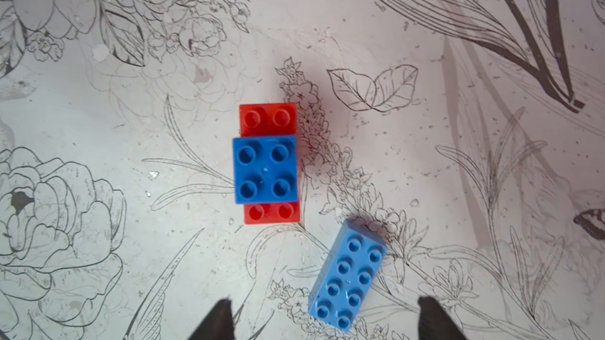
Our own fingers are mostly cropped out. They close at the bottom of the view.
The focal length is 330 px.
required lateral move for the long blue brick at column 348, row 275:
right
gripper advance needed to reach the long blue brick at column 348, row 275:
10.1 cm
